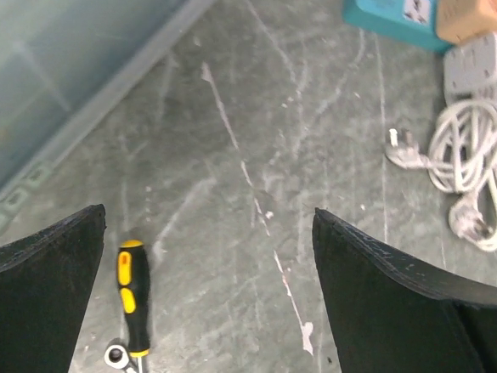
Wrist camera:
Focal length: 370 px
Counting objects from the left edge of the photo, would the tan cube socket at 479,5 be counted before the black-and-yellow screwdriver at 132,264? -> no
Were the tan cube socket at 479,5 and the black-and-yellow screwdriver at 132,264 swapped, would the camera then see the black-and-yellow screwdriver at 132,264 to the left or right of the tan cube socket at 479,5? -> right
